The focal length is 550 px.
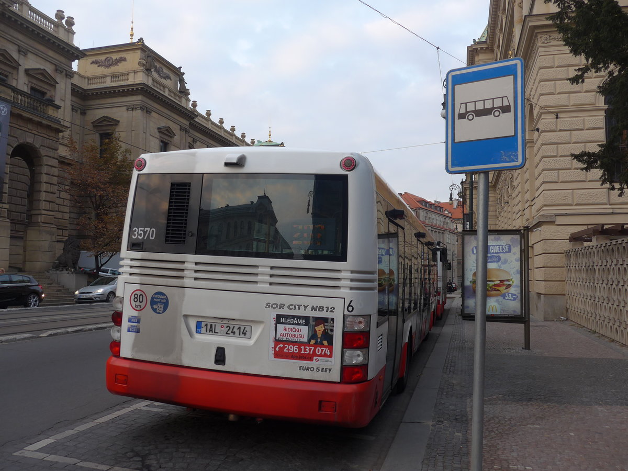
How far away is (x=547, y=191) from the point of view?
18266 mm

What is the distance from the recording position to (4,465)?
4293 mm

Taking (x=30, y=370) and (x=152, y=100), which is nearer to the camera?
(x=30, y=370)

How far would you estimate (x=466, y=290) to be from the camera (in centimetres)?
1163

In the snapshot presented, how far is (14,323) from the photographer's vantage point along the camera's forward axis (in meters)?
14.3

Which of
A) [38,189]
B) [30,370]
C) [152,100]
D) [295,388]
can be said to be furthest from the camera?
[152,100]

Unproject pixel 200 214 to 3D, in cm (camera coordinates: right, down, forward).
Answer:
(-104, -20, 503)

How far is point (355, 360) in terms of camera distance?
14.6 feet

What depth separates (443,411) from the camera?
6297 mm

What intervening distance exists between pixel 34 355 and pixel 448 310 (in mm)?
21445

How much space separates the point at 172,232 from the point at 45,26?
117ft

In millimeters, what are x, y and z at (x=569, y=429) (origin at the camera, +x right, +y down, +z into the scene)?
(2527, 1917, 5395)

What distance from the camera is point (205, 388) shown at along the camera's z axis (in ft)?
15.1

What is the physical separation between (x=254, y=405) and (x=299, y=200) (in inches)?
69.6

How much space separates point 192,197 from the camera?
5.08 meters

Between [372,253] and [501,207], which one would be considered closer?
[372,253]

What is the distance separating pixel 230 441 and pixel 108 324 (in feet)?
33.3

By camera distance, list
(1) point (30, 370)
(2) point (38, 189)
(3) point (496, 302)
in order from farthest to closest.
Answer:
(2) point (38, 189) → (3) point (496, 302) → (1) point (30, 370)

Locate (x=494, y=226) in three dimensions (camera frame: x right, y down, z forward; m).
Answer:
(14.34, -0.69, 43.41)

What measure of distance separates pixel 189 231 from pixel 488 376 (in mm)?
5354

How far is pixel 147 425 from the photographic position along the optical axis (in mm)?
5520

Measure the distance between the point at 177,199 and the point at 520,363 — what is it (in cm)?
679

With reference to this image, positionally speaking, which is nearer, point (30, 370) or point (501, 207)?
point (30, 370)
